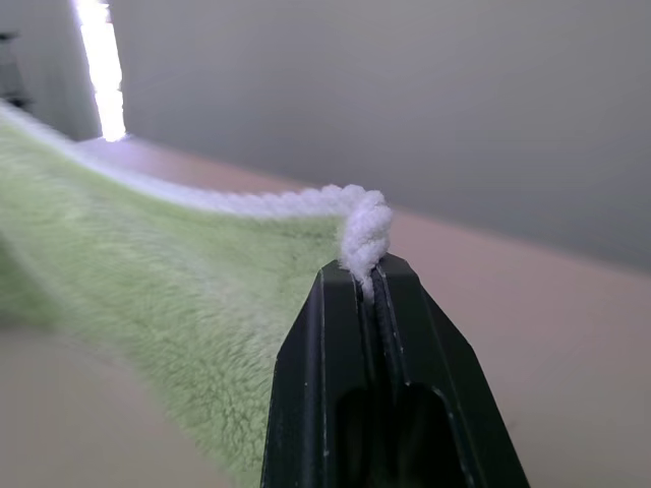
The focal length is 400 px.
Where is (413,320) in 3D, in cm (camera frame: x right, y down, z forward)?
(1.6, 1.3, 6.8)

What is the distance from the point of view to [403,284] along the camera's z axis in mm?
76

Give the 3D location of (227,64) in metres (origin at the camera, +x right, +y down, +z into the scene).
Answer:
(-0.192, -0.371, 0.823)

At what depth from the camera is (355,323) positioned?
0.067 meters

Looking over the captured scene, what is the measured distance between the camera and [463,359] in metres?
0.064

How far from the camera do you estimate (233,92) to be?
2.759 feet

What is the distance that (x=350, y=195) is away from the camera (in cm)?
10.3

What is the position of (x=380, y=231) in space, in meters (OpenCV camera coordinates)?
(0.014, -0.003, 0.093)

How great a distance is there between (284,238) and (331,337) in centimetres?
5.1

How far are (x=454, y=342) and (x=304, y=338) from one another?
0.025 meters

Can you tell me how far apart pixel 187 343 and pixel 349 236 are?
0.052 meters

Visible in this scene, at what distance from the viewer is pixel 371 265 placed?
84 mm

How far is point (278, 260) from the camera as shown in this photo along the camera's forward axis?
111mm

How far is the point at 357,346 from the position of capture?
6.4 cm

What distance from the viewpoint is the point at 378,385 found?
6.6 cm

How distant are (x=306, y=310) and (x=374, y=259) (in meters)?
0.021

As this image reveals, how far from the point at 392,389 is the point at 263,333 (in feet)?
0.150
